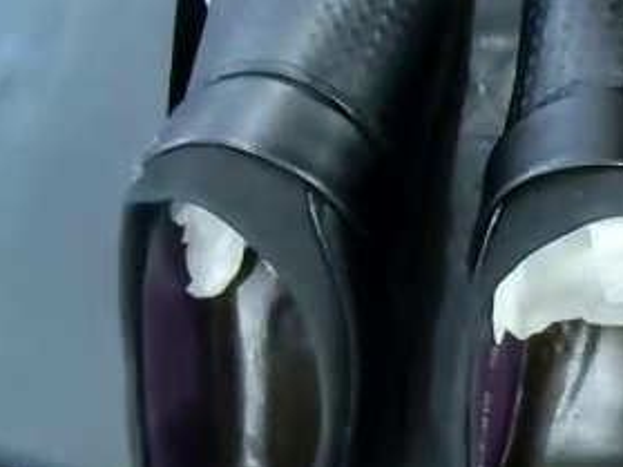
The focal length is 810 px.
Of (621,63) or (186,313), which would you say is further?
(186,313)

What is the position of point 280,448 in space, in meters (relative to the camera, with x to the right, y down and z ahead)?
(-0.011, 0.069, 0.255)

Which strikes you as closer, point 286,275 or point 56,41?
point 286,275

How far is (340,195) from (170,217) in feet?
0.209

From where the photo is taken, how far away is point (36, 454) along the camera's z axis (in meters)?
0.338

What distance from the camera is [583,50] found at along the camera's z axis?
0.182m

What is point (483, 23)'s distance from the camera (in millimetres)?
257

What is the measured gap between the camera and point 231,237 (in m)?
0.252

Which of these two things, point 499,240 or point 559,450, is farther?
point 559,450

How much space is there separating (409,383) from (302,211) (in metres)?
0.104

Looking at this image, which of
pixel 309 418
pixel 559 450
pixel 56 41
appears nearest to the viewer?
pixel 559 450

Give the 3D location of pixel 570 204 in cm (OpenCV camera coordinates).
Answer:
(5.3, -0.6, 16.0)

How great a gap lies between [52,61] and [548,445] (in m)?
0.247

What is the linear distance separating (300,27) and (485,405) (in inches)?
4.40

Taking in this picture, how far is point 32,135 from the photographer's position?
0.332m

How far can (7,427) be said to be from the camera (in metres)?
0.344

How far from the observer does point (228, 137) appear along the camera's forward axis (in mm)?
196

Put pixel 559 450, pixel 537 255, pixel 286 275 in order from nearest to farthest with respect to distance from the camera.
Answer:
1. pixel 537 255
2. pixel 286 275
3. pixel 559 450

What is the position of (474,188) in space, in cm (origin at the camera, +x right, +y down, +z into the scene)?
(5.3, -1.5, 26.1)

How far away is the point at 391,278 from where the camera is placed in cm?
22.2

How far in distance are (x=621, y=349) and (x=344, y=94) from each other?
107 mm

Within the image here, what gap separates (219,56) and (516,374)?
120mm

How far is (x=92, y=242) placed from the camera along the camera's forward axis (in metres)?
0.321
